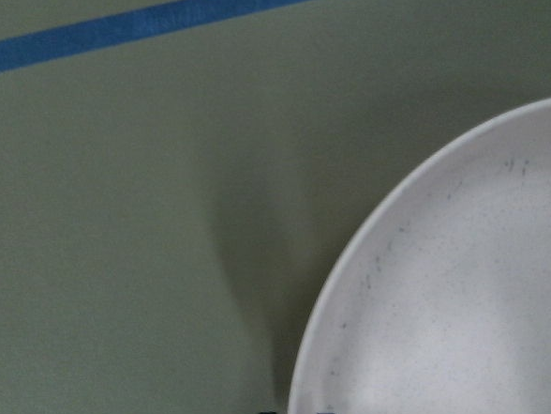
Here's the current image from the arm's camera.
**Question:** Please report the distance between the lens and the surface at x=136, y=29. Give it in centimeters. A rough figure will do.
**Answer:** approximately 15 cm

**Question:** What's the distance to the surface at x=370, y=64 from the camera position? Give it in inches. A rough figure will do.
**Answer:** approximately 7 in

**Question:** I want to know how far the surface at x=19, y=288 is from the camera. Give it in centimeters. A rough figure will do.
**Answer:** approximately 15 cm

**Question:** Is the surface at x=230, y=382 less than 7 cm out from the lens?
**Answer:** no

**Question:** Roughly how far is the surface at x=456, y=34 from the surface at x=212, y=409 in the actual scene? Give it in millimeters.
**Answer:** approximately 174 mm

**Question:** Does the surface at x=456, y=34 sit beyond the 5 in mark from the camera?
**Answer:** yes

